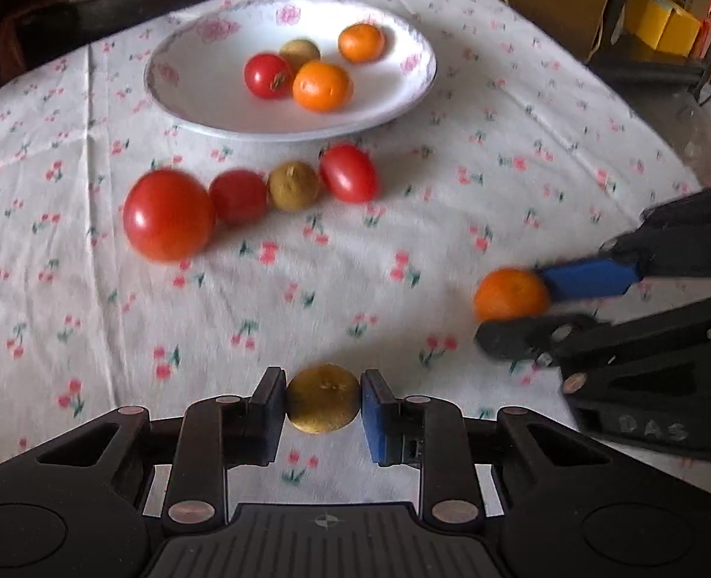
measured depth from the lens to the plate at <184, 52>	26.2 centimetres.
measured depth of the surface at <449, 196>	23.5 centimetres.
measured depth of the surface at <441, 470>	7.5 centimetres.
